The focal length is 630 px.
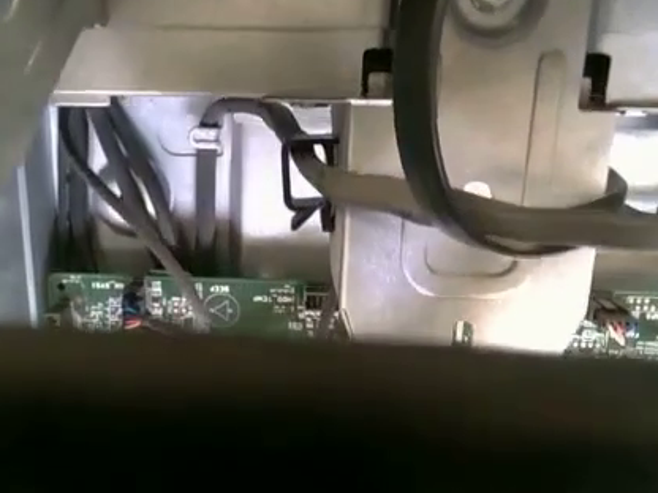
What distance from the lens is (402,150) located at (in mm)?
86

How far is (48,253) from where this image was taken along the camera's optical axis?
0.204 metres

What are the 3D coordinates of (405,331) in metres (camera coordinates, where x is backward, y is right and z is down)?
(-0.127, 0.015, 0.017)

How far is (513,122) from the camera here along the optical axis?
4.63 inches

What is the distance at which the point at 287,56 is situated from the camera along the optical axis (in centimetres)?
11.4

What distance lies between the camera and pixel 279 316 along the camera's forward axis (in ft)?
0.692

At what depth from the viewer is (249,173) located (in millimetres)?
214

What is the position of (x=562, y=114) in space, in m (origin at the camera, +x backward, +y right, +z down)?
(-0.118, 0.042, -0.024)

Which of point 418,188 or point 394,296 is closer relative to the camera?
point 418,188

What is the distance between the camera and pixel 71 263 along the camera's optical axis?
0.209 meters

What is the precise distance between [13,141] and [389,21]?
69mm

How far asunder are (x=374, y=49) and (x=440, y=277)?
4.5 cm

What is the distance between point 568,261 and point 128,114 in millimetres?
149

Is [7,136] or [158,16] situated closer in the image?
[7,136]

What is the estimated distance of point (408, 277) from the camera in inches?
4.89

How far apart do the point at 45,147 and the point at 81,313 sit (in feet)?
0.189

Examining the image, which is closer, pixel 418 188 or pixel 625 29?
pixel 418 188

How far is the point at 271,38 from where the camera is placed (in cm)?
11.3

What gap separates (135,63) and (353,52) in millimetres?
40

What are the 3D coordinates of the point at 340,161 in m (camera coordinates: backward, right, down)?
(-0.125, 0.002, -0.017)

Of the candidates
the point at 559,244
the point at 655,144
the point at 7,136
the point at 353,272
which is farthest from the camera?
the point at 655,144

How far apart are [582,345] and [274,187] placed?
117 millimetres

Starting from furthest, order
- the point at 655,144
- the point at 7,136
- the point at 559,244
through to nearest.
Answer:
the point at 655,144, the point at 559,244, the point at 7,136
